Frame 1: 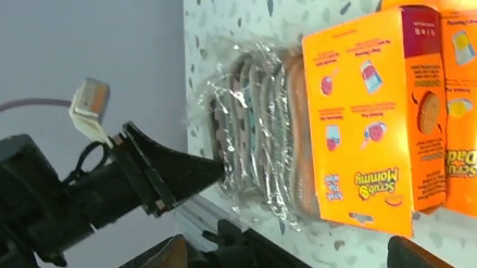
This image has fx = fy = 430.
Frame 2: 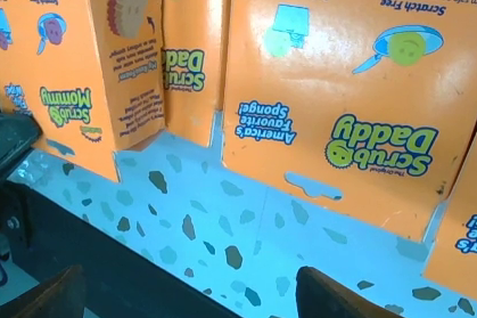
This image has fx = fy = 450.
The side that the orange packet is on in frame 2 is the left.
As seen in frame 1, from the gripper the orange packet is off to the right.
